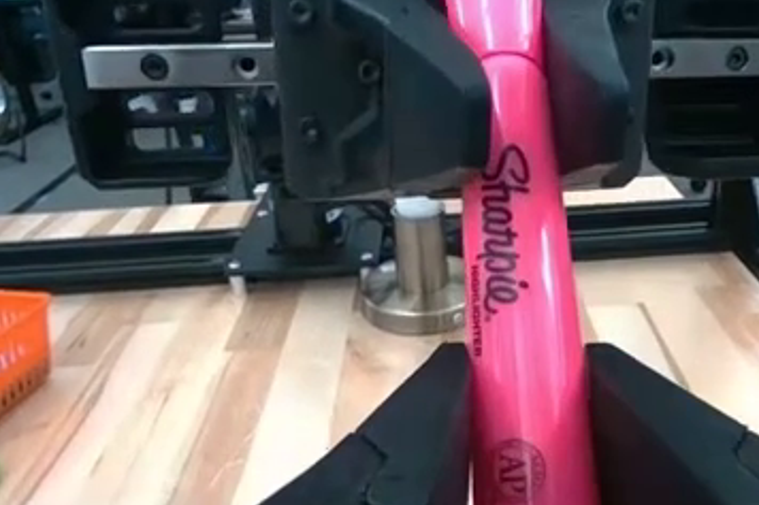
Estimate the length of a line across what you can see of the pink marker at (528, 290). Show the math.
Actual size: about 1.6 cm
Edges: (470, 294), (574, 288)
Size in the image = sqrt((574 - 470)^2 + (294 - 288)^2) = 104 px
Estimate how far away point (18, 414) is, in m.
0.434
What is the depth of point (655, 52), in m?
0.175
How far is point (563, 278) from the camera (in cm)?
10.5
